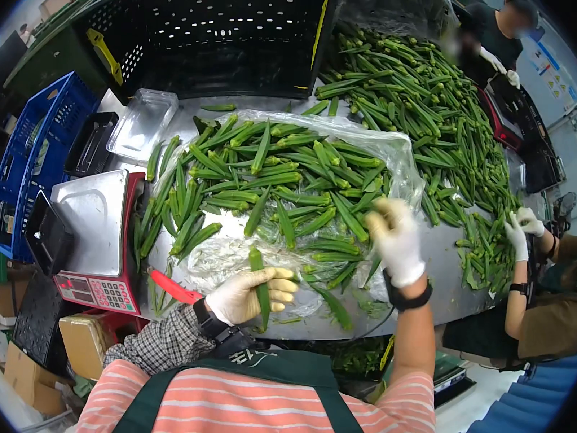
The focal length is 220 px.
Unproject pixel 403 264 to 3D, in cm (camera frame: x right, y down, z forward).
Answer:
(16.1, 6.6, 27.2)

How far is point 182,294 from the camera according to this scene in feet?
1.300

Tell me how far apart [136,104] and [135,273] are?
0.470 meters

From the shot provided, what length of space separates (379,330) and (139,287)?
0.563m

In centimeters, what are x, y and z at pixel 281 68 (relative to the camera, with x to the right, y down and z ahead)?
(-1.6, -46.2, 58.0)

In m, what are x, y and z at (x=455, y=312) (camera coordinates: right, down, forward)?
(0.495, 0.279, 0.466)

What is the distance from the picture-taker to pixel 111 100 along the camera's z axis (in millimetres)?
515

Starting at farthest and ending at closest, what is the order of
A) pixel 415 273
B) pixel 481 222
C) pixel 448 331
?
pixel 448 331
pixel 481 222
pixel 415 273

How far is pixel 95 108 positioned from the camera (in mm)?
484

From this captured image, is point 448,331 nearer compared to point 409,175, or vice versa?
point 409,175

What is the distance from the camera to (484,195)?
547mm

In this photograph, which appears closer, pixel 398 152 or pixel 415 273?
pixel 415 273

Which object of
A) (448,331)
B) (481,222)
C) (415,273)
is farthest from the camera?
(448,331)

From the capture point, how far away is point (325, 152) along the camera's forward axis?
17.12 inches

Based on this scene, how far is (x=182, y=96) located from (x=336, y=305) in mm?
680

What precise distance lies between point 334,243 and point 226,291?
0.238 meters

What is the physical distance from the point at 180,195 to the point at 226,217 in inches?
4.46

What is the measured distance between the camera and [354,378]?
0.977 metres

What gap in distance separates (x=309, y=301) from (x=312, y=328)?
2.49 inches

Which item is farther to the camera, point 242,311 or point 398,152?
point 398,152

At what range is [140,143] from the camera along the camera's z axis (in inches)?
19.19

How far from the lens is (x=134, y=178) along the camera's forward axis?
39.5cm

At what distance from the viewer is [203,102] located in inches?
20.47
